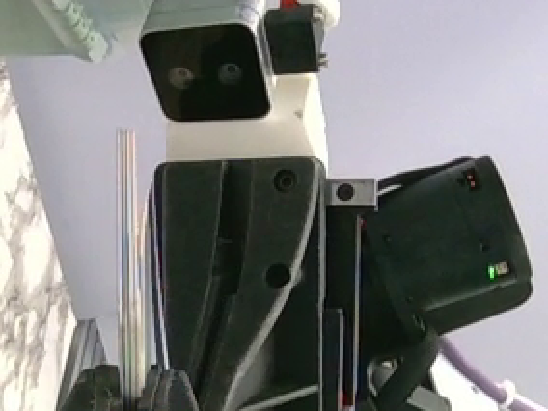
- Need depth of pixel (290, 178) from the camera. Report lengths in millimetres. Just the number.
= 251
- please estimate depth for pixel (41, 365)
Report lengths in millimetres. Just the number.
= 639
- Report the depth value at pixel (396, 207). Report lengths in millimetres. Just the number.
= 330
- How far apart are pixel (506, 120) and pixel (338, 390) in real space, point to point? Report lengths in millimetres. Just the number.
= 533
